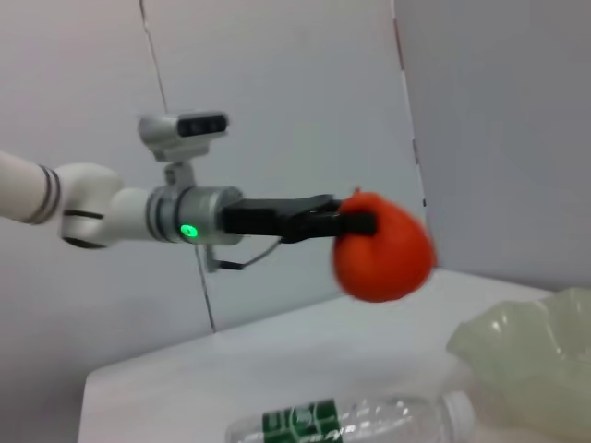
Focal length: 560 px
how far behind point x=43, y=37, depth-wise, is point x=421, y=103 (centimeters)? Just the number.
14.7
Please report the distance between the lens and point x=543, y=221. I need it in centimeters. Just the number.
75.2
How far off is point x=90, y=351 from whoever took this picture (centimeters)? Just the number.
82.3
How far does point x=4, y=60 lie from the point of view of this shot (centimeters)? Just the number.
75.9
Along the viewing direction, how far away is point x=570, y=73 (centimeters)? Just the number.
66.4
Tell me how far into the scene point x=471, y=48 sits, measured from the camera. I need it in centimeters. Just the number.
79.4
